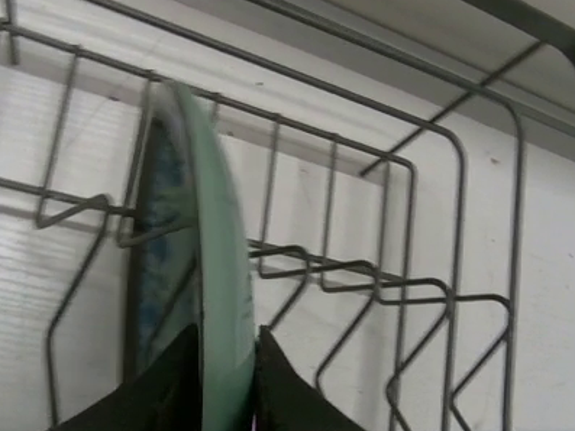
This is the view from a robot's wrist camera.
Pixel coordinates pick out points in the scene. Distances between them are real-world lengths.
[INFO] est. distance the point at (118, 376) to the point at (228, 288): 13.1 cm
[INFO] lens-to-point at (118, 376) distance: 22.9 cm
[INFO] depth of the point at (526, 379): 32.8 cm
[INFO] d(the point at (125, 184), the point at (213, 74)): 7.4 cm
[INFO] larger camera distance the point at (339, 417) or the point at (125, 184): The point at (125, 184)
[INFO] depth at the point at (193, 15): 28.9 cm
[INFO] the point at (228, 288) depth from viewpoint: 12.4 cm
